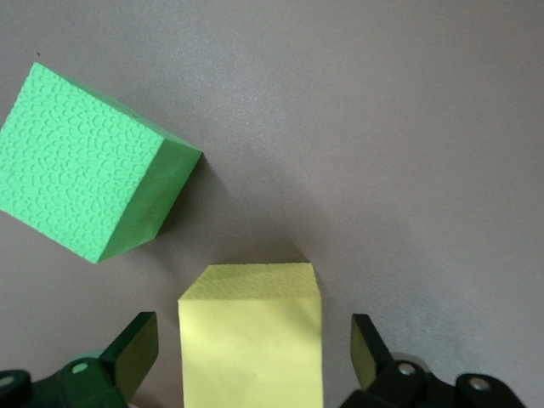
[request] How much lateral travel brings the tool tip in line with the neighbour cube seen at column 86, row 170?
[reply] Left by 6.6 cm
[request] how far the matte yellow cube seen at column 252, row 336 from gripper fingers
[reply] Roughly 2.8 cm
[request] What is the depth value of the neighbour cube seen at column 86, row 170?
[reply] Roughly 13.2 cm
